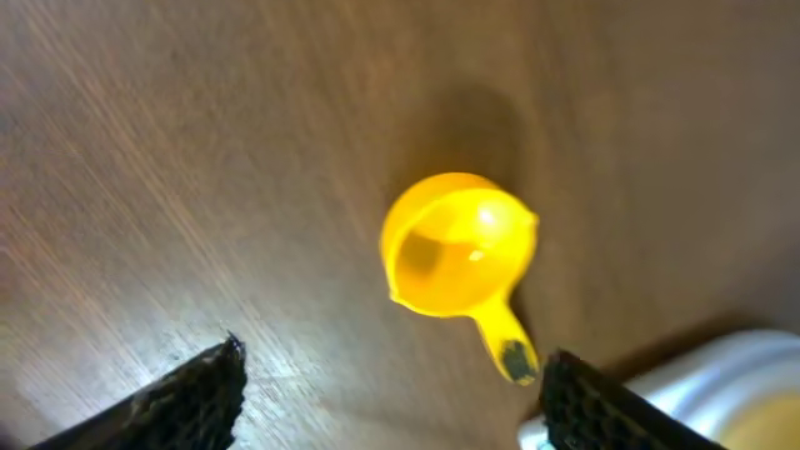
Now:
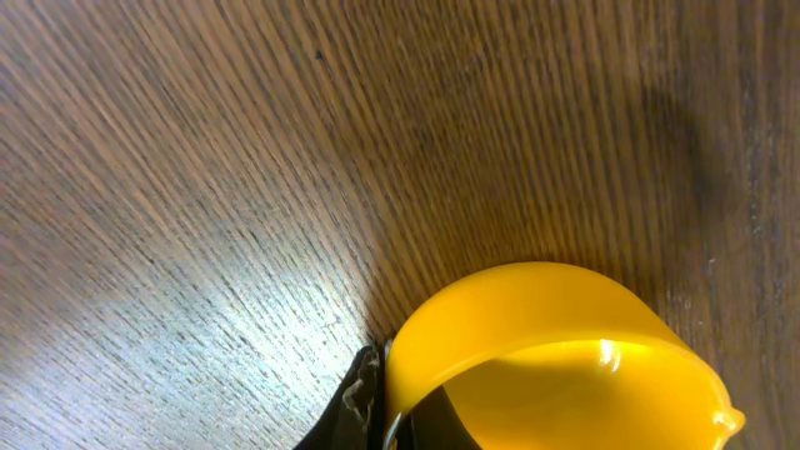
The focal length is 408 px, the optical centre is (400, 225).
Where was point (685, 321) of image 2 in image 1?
[565, 219]
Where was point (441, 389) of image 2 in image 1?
on the gripper
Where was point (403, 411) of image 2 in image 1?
on the gripper
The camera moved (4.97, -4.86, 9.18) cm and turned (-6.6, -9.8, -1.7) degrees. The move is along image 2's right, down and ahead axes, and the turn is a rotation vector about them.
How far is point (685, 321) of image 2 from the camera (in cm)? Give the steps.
In image 1: (565, 219)
Lens distortion: small
Corrected for the turn = (565, 219) rotated by (6.6, 9.8, 1.7) degrees = (656, 175)
Parallax in y = 175 - 321 = -146 px
Pixels from centre = 175 - 225 = -50 px
Depth = (focal length × move down - pixels from centre × move ahead) / parallax = (408 × (-4.86) - (-50) × 9.18) / (-146) = (-1982.88 - (-459)) / (-146) = -1523.88 / (-146) = 10.4 cm
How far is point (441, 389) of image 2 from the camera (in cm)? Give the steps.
In image 1: it moves with the camera, so can't triangulate
Depth ≈ 7.2 cm
